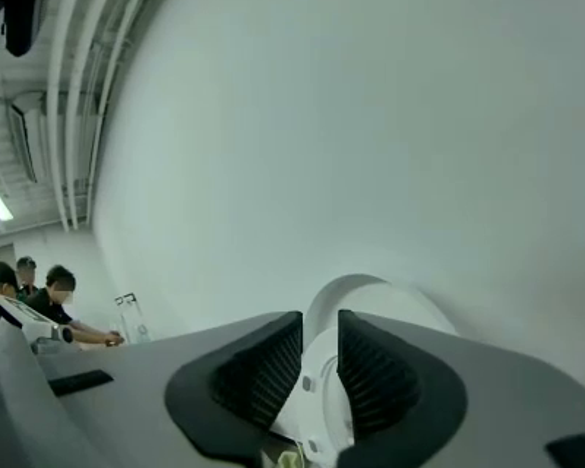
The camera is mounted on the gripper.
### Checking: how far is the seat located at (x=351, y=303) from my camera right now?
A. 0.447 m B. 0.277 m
A

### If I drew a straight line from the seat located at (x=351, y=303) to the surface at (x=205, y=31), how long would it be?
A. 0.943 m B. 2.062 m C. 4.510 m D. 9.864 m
A

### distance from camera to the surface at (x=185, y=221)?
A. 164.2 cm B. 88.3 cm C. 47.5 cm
B

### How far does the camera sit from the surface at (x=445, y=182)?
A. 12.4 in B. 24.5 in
A

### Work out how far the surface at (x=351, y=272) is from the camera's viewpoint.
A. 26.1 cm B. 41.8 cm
B

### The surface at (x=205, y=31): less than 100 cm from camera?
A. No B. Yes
B

